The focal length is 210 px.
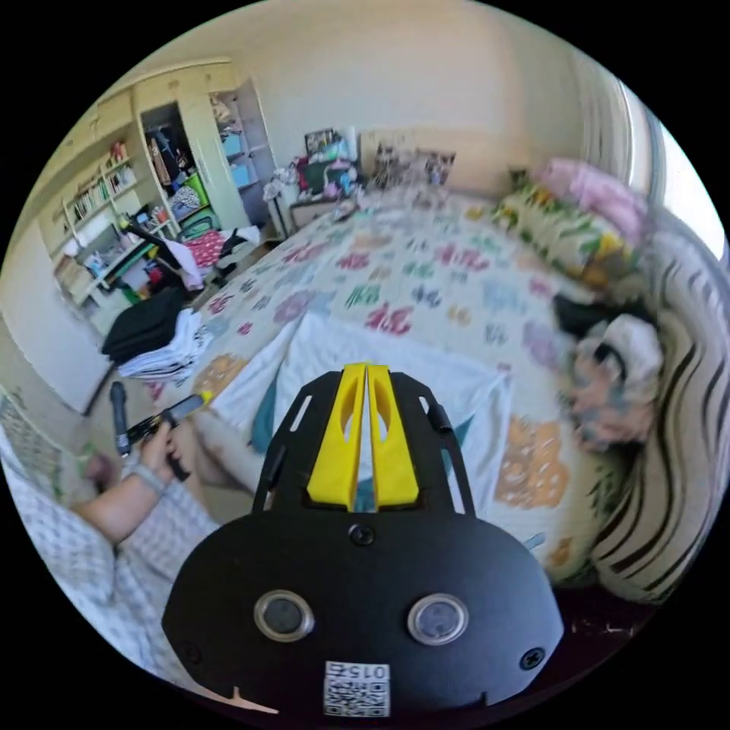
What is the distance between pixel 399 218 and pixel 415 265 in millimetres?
558

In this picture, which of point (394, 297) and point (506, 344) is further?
point (394, 297)

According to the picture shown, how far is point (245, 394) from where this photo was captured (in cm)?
39.9

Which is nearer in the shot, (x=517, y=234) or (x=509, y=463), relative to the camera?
(x=509, y=463)

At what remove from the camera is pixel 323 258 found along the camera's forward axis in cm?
70.6

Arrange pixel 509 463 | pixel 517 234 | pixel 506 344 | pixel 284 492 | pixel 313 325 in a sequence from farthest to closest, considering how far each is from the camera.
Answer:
pixel 517 234, pixel 313 325, pixel 506 344, pixel 509 463, pixel 284 492

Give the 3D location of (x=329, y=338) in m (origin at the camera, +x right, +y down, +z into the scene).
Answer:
(-0.082, -0.069, 0.458)

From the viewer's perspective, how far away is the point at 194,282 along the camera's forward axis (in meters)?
0.848

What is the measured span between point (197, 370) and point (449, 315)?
64.3 centimetres

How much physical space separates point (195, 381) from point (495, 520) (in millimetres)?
673

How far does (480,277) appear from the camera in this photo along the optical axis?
54.0cm

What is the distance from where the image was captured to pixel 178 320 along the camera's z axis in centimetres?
44.1

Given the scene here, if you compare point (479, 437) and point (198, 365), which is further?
point (198, 365)

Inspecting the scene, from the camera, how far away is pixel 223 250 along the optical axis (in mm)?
881

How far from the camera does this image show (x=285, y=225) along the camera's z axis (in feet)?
5.455

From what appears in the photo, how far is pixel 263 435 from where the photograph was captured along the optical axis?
1.118 ft

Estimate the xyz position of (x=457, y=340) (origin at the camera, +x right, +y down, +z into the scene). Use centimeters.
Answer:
(18.7, -6.2, 41.7)

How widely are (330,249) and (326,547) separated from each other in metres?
0.893

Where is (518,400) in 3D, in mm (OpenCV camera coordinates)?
(274, 54, 325)

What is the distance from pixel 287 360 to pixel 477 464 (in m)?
0.407

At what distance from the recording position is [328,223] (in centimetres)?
98.7

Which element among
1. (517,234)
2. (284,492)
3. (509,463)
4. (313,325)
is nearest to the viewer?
(284,492)

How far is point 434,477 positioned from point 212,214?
259.7 cm
